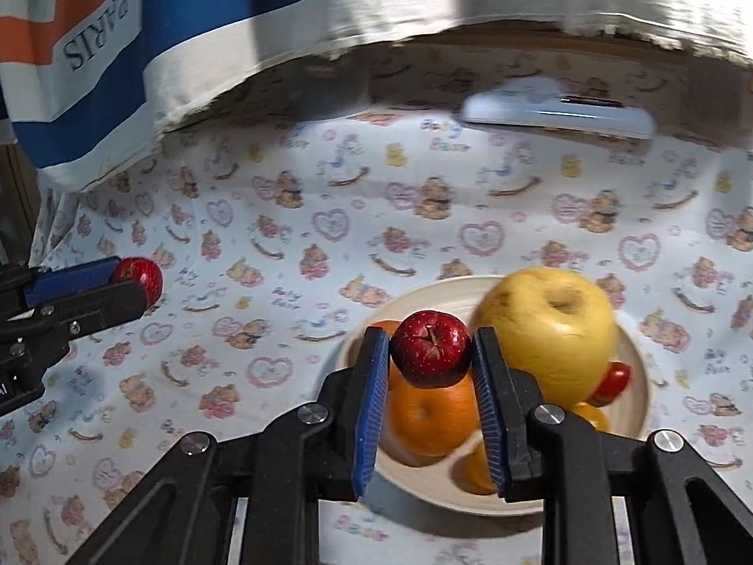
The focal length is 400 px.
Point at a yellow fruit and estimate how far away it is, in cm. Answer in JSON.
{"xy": [553, 323], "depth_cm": 19.0}
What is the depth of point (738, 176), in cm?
24.3
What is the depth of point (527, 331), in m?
0.19
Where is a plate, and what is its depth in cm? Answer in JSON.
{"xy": [428, 480], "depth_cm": 18.1}
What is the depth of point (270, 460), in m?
0.06
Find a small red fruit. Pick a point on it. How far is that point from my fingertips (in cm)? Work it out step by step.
Where the fingertips would meet: pixel (433, 344), depth: about 12.9 cm
Small red fruit: pixel (431, 346), depth: about 11.6 cm
Ahead = object depth - fingertip depth = 11.6 - 12.9 = -1.3 cm
Right of the fingertips: about -0.1 cm
Down from the fingertips: about -0.3 cm
Total distance = sqrt(ahead^2 + right^2 + down^2) = sqrt((-1.3)^2 + (-0.1)^2 + (-0.3)^2) = 1.3 cm
